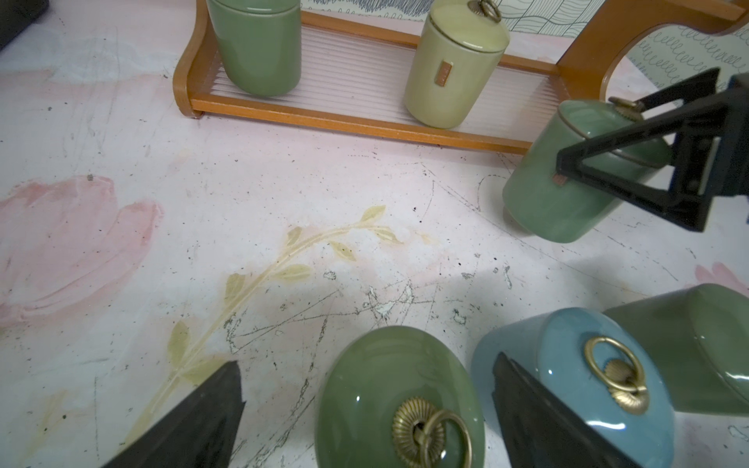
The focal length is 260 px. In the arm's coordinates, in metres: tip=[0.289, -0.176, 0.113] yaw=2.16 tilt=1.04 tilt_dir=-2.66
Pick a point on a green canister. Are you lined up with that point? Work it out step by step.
Green canister: pixel (388, 376)
Spot straight below the gripper: (361, 380)
Gap right in the image ≈ 0.012 m
Gap up in the image ≈ 0.002 m
Image right, in the arm's axes = (cos(yaw), sin(yaw)) = (cos(2.16), sin(2.16)) = (-0.556, 0.831)
Image up, in the arm's axes = (-sin(yaw), cos(yaw)) = (-0.831, -0.556)
Move = gap right × image right + gap up × image up = 0.012 × (-0.556, 0.831) + 0.002 × (-0.831, -0.556) = (-0.008, 0.009) m
Goal = tip + move = (0.289, -0.176) + (-0.008, 0.009) = (0.281, -0.167) m
Distance to move = √((-0.008)² + 0.009²) = 0.012 m
Lined up (within 0.02 m)? 0.012 < 0.02, so yes
